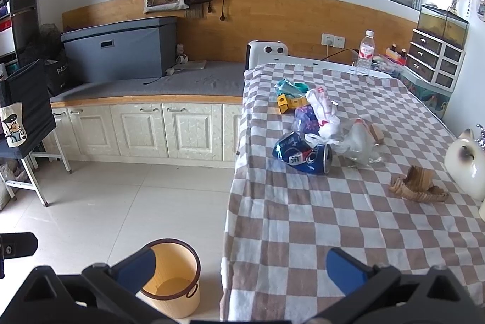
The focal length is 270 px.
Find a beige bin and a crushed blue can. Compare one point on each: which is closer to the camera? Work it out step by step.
Beige bin: pixel (171, 253), depth ~ 96.0 cm
Crushed blue can: pixel (293, 150), depth ~ 47.1 cm
Comparison: 47.1 < 96.0
Closer to the camera: crushed blue can
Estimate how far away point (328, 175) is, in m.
0.47
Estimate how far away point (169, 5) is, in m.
1.38
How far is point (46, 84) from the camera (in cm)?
115.4
